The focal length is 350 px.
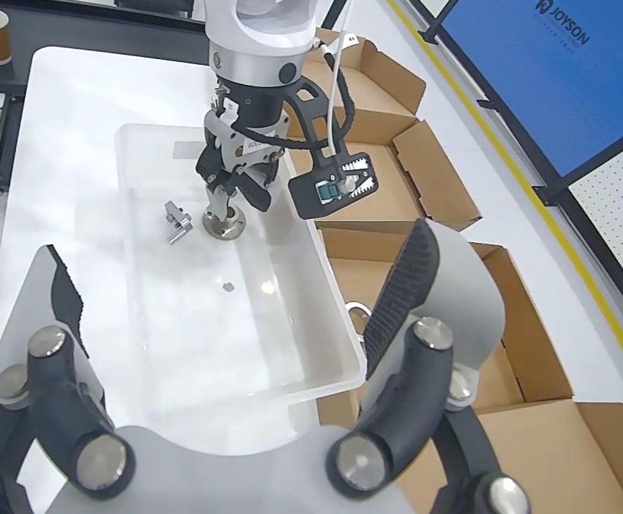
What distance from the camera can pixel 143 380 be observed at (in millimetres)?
314

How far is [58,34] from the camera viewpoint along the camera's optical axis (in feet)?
2.082

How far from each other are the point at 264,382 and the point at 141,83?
444 millimetres

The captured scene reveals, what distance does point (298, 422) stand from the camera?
367 millimetres

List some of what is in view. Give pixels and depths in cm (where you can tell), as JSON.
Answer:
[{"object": "black side cart", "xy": [18, 25], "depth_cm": 59.7}, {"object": "hub", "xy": [224, 224]}, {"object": "bin", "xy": [334, 291], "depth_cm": 34.1}]

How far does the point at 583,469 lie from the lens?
1.310 feet

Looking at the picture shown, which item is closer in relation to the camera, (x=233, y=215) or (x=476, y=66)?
(x=233, y=215)

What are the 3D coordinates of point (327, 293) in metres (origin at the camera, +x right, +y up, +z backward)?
(0.012, -0.036, -0.350)

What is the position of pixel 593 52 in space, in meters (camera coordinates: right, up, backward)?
(1.428, 1.008, -1.745)

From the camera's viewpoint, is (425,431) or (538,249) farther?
(538,249)

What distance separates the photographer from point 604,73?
5.716 feet

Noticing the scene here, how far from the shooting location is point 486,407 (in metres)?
0.469

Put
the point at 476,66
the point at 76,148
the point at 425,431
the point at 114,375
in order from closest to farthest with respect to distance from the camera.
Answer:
the point at 425,431
the point at 114,375
the point at 76,148
the point at 476,66

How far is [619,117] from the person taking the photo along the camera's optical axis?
1748 millimetres

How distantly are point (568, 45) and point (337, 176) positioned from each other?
231.3 centimetres

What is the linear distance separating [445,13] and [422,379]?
9.388ft

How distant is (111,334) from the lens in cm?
31.4

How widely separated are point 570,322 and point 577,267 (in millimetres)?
384
